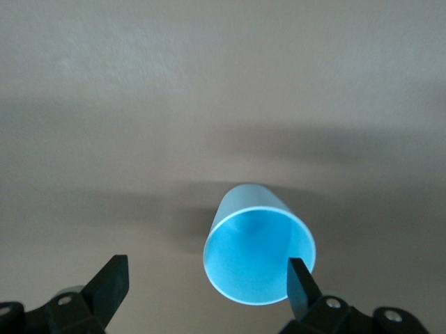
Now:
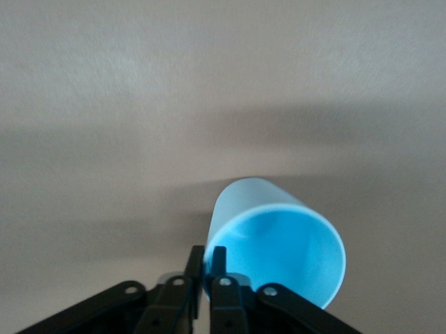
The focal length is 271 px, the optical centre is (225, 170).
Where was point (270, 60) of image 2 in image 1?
[284, 90]
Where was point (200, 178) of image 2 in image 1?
[211, 177]
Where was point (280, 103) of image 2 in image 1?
[287, 126]
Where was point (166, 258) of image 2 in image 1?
[171, 240]
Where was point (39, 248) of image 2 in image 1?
[66, 215]
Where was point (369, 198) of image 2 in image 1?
[349, 216]
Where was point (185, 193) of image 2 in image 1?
[197, 187]
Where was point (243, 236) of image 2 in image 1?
[238, 230]
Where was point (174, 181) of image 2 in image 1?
[189, 176]
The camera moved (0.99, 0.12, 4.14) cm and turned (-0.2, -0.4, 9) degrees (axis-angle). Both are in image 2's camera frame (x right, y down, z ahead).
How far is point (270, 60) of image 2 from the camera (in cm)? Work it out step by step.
In image 1: (284, 90)
Lens distortion: small
With the camera's turn undone = (284, 90) rotated by (0.2, 0.4, -9) degrees = (273, 80)
Disparity in y = 80 - 60 = 20 px
Pixels from centre = 80 - 170 = -90 px
Depth = (focal length × move down - pixels from centre × move ahead) / disparity = (271 × 0.12 - (-90) × 4.14) / 20 = (32.52 - (-372.6)) / 20 = 405.12 / 20 = 20.3 cm
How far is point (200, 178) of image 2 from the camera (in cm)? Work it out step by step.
In image 1: (211, 177)
Lens distortion: small
With the camera's turn undone = (211, 177) rotated by (0.2, 0.4, -9) degrees = (214, 178)
Disparity in x = 214 - 200 = 14 px
Pixels from centre = 214 - 225 = -11 px
Depth = (focal length × move right - pixels from centre × move ahead) / disparity = (271 × 0.99 - (-11) × 4.14) / 14 = (268.29 - (-45.54)) / 14 = 313.83 / 14 = 22.4 cm
